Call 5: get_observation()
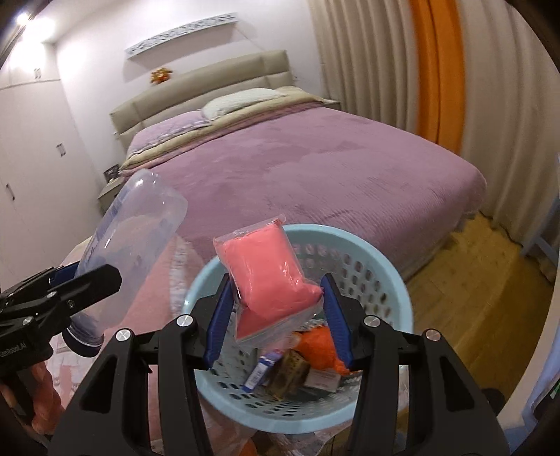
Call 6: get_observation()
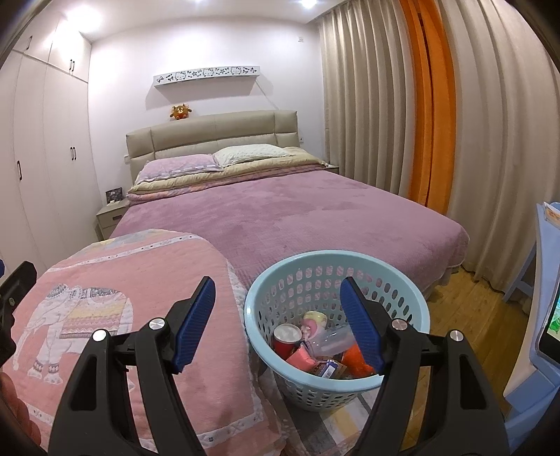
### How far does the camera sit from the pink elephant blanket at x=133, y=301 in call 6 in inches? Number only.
10.0

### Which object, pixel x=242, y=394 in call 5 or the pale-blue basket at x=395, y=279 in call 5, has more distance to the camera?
pale-blue basket at x=395, y=279 in call 5

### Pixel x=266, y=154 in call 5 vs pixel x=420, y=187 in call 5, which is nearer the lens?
pixel x=420, y=187 in call 5

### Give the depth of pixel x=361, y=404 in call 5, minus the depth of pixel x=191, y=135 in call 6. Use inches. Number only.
-69.7

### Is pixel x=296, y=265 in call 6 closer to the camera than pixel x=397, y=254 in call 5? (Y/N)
Y

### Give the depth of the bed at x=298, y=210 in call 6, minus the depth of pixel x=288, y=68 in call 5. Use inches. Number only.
-29.6

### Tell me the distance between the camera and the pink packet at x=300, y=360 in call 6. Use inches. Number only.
11.0

